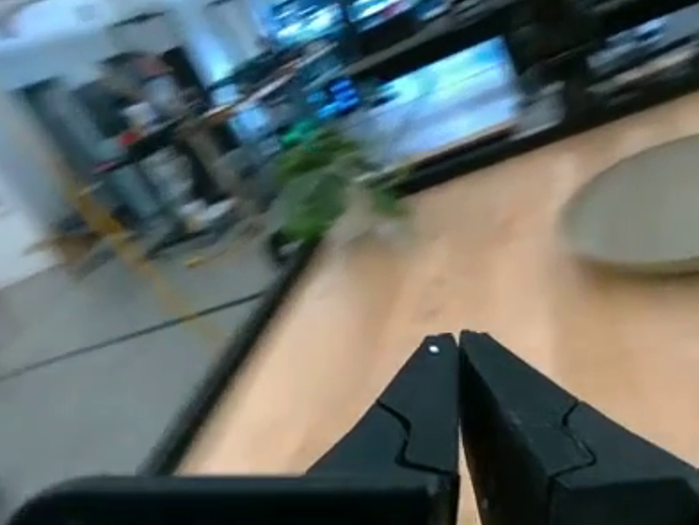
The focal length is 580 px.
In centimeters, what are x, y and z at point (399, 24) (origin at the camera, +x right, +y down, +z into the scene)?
(11.2, -53.0, 125.9)

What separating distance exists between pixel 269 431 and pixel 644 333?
0.285 m

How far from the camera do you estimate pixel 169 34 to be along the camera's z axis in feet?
16.013

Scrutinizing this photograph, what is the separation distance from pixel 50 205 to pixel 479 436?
5.632 meters

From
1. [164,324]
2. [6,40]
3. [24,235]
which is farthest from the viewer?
[24,235]

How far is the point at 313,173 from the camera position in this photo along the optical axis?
70.0 cm

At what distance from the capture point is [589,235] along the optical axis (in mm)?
452

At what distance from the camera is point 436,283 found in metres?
0.531

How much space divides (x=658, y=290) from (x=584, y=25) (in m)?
0.395

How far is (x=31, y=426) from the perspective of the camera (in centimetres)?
301.6

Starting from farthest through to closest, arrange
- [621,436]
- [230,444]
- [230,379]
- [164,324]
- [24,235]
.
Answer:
[24,235] > [164,324] > [230,379] > [230,444] > [621,436]

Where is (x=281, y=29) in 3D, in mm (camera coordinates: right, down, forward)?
(-511, -1785, 4405)

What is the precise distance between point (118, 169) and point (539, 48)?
15.088 ft

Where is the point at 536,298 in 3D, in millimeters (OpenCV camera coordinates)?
(143, 27, 432)

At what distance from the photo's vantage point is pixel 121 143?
15.514 feet

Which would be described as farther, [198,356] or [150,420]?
[198,356]

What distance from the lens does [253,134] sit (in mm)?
4589

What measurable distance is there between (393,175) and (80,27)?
485.6 centimetres

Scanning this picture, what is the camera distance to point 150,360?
305.6 cm

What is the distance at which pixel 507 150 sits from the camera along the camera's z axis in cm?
72.4

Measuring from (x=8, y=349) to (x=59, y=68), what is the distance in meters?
2.230

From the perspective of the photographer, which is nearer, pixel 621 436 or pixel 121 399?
pixel 621 436

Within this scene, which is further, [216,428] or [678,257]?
[216,428]
